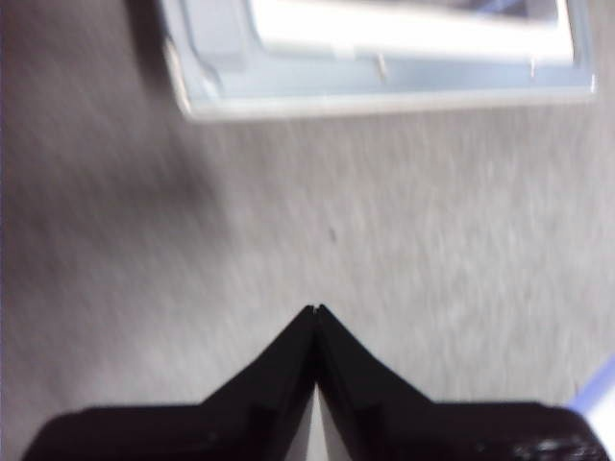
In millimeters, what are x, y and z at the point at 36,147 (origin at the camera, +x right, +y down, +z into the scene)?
(-92, -28, 145)

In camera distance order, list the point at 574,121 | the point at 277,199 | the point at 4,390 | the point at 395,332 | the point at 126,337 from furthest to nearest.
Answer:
the point at 574,121 > the point at 395,332 > the point at 277,199 > the point at 126,337 > the point at 4,390

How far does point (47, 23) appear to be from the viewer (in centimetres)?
14.7

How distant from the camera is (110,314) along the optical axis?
0.16 metres

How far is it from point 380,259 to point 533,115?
0.19 metres

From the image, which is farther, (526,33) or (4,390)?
(526,33)

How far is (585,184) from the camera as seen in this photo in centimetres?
37.5

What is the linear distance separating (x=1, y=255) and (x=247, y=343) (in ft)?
0.31

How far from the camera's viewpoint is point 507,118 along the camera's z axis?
308mm

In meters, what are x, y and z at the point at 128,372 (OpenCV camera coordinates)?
(-0.068, 0.051, 0.159)

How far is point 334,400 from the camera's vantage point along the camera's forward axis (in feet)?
0.30

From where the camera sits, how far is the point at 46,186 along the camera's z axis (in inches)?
5.75

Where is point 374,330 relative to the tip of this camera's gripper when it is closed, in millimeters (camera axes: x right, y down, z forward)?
(30, 23, 107)

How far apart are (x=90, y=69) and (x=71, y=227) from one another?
56 mm

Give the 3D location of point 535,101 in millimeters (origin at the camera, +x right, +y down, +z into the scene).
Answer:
(166, -98, 330)

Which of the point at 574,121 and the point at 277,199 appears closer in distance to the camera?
the point at 277,199

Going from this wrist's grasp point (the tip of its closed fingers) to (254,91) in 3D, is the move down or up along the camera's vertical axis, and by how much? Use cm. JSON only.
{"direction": "up", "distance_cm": 7.5}

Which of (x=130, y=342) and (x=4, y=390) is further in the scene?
(x=130, y=342)

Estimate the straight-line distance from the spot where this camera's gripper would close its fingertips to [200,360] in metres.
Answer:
0.07

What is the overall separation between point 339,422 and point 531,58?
0.790ft

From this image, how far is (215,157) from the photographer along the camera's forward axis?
18.1cm

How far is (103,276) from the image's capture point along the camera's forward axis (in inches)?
6.11

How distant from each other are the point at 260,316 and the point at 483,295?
16.4 centimetres

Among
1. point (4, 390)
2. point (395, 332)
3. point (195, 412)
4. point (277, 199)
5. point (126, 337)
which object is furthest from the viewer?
point (395, 332)

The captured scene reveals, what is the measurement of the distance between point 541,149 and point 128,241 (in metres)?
0.30

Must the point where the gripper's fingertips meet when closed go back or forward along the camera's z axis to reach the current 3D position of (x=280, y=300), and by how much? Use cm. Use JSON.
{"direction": "forward", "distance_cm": 7.4}

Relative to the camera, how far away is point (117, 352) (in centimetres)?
15.7
